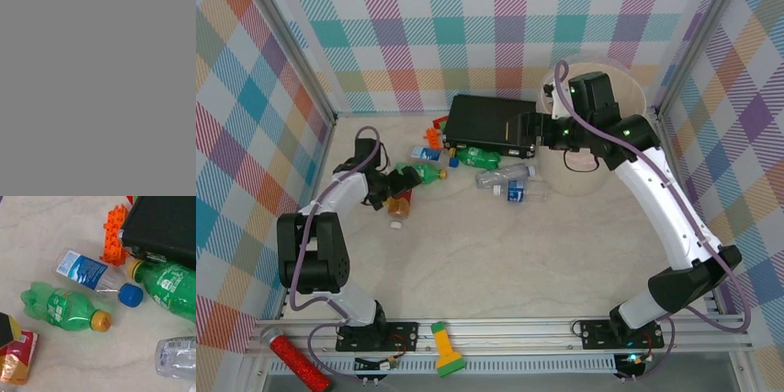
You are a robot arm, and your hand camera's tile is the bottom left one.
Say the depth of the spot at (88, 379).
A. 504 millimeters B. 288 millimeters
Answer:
A. 504 millimeters
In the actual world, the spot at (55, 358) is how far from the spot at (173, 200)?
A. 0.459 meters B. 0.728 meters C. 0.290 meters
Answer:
C. 0.290 meters
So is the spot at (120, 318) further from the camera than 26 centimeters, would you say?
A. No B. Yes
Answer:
B. Yes
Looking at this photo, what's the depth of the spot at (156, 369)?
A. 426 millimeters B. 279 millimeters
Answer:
A. 426 millimeters
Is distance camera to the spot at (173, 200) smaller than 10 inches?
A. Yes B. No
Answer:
B. No
